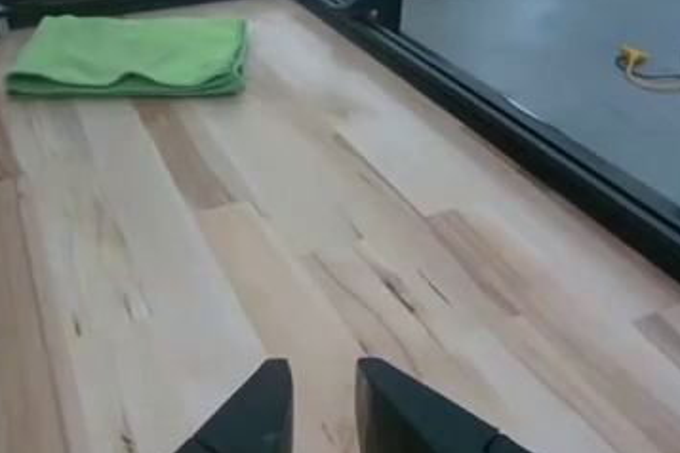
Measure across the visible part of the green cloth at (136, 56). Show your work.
Actual size ~ 19.0 cm
Endpoints: (20, 56), (242, 56)
Apparent size = 242 - 20 = 222 px
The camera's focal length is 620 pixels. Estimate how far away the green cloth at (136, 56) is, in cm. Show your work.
Depth = focal length * actual size / apparent size = 620 * 19.0 / 222 = 53.1 cm
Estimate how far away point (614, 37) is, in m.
2.88
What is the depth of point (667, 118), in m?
2.30
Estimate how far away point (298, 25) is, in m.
0.63
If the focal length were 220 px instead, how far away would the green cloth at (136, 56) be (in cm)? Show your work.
Depth = focal length * actual size / apparent size = 220 * 19.0 / 222 = 18.8 cm
